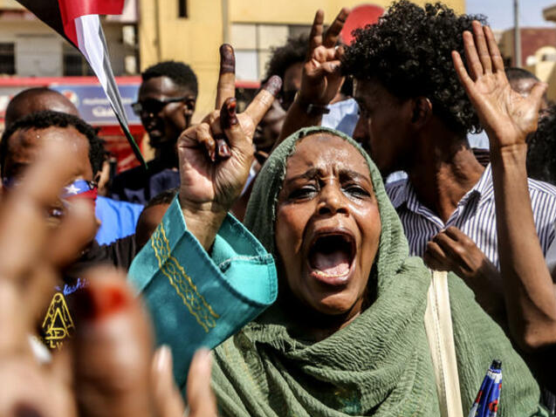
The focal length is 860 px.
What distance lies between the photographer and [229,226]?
2.02m

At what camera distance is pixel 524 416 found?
253 cm

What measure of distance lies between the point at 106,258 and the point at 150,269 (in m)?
1.51

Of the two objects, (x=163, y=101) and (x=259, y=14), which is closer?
(x=163, y=101)

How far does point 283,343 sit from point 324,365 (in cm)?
14

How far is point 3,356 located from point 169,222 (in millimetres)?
1189

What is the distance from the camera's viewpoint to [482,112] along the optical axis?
8.16ft

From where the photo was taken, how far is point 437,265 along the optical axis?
273 cm

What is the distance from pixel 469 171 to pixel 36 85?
62.7ft

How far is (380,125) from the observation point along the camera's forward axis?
3430 mm

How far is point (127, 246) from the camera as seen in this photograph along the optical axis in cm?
352

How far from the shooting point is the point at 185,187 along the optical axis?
208 cm

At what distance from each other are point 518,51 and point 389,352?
761 inches

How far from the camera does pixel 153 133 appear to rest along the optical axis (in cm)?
559

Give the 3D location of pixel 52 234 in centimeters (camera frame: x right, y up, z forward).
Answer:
(-18, -2, 71)

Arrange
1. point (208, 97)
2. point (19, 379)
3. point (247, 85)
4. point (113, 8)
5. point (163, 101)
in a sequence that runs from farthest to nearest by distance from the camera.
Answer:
point (208, 97)
point (247, 85)
point (163, 101)
point (113, 8)
point (19, 379)

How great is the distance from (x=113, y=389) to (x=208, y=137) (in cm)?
154

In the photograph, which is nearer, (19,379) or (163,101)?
(19,379)

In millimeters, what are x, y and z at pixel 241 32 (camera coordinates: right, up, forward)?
(-1037, 5012, 24697)

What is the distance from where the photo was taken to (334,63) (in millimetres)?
3455

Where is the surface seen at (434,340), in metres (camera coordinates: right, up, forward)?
(0.46, -0.39, 2.53)

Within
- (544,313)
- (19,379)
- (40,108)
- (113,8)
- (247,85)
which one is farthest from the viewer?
(247,85)

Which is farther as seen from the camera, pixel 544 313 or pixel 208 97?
pixel 208 97
